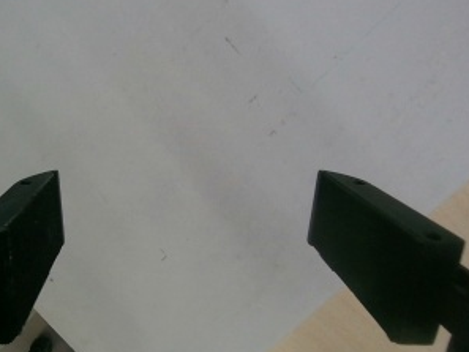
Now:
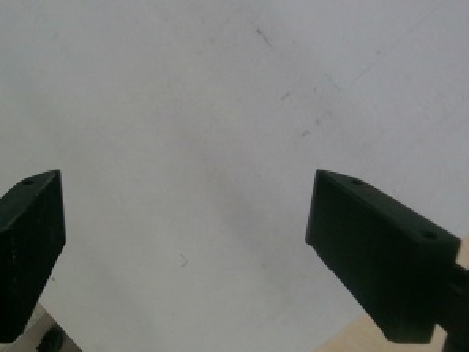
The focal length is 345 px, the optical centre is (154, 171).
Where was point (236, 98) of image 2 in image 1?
[207, 101]
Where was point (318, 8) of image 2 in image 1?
[280, 18]
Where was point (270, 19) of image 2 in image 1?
[237, 28]
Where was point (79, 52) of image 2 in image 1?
[60, 61]
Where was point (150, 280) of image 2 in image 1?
[132, 274]
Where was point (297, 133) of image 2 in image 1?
[265, 132]
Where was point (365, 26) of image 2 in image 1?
[323, 33]
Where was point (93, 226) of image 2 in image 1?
[77, 225]
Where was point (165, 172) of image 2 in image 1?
[143, 172]
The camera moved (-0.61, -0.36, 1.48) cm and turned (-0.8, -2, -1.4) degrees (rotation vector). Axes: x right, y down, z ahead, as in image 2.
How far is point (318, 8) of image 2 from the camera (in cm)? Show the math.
Same point in image 1: (280, 18)
Lens distortion: small
With the camera's turn undone = (280, 18) rotated by (0.8, 2, 1.4) degrees = (299, 13)
Parallax in x = 299 - 318 = -19 px
Pixels from centre = 299 - 154 = 145 px
Depth = (focal length × move right - pixels from centre × move ahead) / parallax = (345 × (-0.61) - 145 × 1.48) / (-19) = (-210.45 - 214.6) / (-19) = -425.05 / (-19) = 22.4 cm
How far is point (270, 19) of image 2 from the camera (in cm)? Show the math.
Same point in image 1: (237, 28)
Lens distortion: small
With the camera's turn undone = (237, 28) rotated by (0.8, 2, 1.4) degrees = (254, 23)
Parallax in x = 254 - 270 = -16 px
Pixels from centre = 254 - 154 = 100 px
Depth = (focal length × move right - pixels from centre × move ahead) / parallax = (345 × (-0.61) - 100 × 1.48) / (-16) = (-210.45 - 148) / (-16) = -358.45 / (-16) = 22.4 cm
